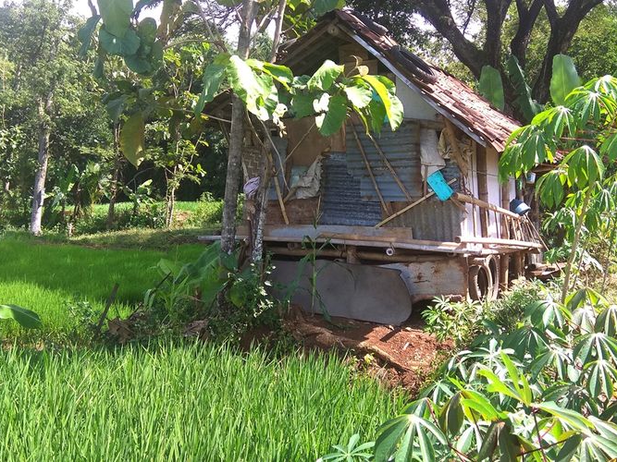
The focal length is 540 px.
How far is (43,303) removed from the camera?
19.3ft

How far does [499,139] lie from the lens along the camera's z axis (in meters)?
5.57

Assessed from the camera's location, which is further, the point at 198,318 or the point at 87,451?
the point at 198,318

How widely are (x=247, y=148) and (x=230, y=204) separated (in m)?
2.03

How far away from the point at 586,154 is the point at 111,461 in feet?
8.21

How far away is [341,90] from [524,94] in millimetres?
7078

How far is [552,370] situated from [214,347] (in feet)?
7.60

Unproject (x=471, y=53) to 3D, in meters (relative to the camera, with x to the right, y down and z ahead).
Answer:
(3.44, -3.76, 11.22)

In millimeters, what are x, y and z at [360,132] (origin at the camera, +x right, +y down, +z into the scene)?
(639, -1215, 6591)

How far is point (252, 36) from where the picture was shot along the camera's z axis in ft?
17.4

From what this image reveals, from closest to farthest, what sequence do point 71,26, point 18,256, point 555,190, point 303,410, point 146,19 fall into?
point 303,410 → point 555,190 → point 146,19 → point 18,256 → point 71,26

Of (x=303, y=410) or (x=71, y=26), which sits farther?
(x=71, y=26)

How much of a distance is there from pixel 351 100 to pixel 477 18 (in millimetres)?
13290

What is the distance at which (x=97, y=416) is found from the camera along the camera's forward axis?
7.84ft

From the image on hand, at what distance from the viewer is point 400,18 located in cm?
1329

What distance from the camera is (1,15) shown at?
67.1 ft

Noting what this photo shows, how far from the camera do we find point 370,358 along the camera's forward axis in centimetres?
473

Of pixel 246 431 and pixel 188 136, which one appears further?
pixel 188 136

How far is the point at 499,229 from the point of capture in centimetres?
741

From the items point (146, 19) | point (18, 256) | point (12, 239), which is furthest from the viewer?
point (12, 239)

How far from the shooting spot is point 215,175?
2200cm

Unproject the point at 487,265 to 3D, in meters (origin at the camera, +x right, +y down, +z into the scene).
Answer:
(2.26, 0.44, 6.73)

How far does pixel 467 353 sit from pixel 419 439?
3.32ft
